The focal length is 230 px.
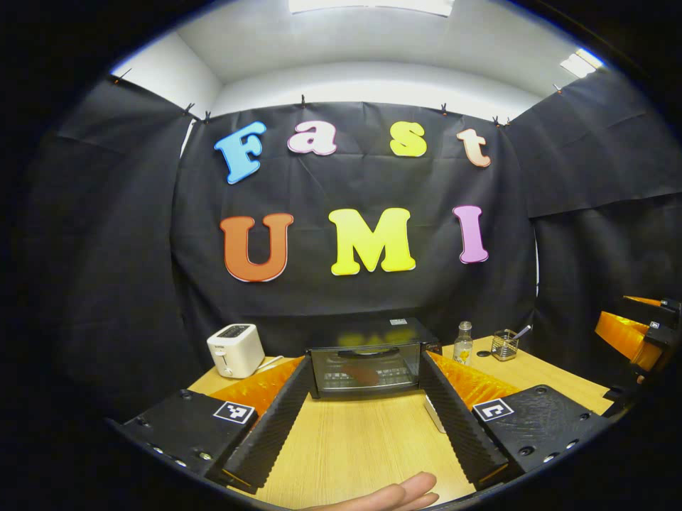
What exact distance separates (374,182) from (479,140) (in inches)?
26.39

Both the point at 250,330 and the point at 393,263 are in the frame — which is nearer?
the point at 250,330

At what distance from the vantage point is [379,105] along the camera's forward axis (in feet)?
3.003

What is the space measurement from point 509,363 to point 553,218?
767 millimetres

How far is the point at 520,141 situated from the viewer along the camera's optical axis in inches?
31.27

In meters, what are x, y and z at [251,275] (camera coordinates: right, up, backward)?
(-0.347, -0.083, -0.823)

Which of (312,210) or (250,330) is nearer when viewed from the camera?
(250,330)

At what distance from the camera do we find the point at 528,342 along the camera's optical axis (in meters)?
0.783

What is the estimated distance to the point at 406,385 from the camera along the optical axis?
1.559 ft

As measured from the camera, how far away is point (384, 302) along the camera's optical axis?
0.829m

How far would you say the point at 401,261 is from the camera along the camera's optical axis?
853mm

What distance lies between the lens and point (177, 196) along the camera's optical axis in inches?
30.58

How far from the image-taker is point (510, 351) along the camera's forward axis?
20.43 inches

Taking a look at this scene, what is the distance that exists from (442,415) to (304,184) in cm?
93.1

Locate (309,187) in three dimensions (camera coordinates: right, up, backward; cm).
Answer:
(-13.4, 31.7, -88.5)

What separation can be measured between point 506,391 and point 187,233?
1.031 meters

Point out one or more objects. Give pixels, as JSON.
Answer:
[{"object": "wooden table", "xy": [355, 440]}]
